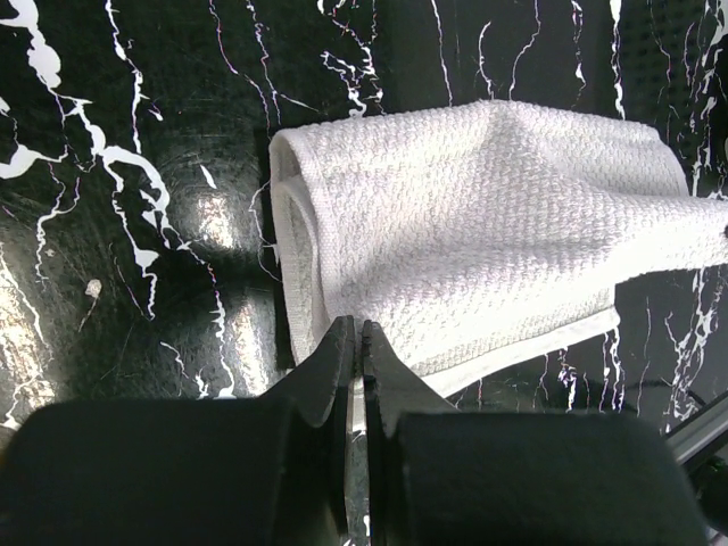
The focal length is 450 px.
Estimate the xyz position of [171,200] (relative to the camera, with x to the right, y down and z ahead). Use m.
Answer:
(-0.075, -0.029, 0.170)

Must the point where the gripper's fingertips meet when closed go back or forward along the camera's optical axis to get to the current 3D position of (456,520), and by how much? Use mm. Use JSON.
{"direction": "back", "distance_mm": 116}

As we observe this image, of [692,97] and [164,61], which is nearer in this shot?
[164,61]

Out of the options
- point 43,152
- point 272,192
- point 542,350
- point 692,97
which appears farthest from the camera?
point 692,97

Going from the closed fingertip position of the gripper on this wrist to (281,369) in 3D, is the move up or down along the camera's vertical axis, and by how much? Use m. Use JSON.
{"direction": "down", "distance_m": 0.023}

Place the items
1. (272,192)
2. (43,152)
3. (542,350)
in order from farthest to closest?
(542,350)
(272,192)
(43,152)

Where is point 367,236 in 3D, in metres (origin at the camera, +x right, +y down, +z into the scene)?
(0.001, -0.016, 0.170)

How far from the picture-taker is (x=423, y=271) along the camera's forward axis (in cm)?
16.8

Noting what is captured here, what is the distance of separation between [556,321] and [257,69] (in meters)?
0.217

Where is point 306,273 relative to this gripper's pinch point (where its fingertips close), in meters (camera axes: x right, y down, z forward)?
(-0.022, -0.021, 0.031)

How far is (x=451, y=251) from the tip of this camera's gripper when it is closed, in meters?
0.057

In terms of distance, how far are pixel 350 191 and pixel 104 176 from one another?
0.089 meters

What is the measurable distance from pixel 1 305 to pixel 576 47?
1.004 ft

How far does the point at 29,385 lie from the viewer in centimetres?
15.9

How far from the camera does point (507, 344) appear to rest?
0.831 feet

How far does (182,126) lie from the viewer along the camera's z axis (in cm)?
16.7

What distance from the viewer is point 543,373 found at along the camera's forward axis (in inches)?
11.85

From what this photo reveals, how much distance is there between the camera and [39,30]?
0.141 metres

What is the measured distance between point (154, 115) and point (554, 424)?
0.173 m

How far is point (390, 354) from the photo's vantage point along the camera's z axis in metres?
0.110

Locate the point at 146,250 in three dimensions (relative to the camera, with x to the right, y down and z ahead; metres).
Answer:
(-0.084, -0.010, 0.169)

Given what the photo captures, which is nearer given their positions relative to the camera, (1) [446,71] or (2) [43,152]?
(2) [43,152]

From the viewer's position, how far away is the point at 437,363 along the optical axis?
0.723ft

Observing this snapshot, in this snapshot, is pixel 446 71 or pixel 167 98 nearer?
pixel 167 98

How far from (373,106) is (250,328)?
0.376ft

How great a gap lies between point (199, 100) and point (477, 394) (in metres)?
0.219

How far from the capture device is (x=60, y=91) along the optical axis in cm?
14.7
